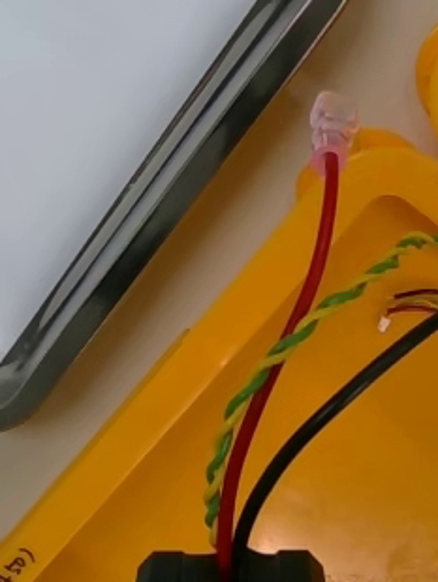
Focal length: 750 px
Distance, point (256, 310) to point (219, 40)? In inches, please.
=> Roughly 4.0 inches.
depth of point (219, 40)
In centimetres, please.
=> Roughly 26.0 centimetres from the viewpoint.
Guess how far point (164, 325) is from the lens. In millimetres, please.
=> Maybe 310 millimetres.
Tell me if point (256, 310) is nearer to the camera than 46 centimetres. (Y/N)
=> Y
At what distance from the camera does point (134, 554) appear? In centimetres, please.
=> 35.6 centimetres or so.
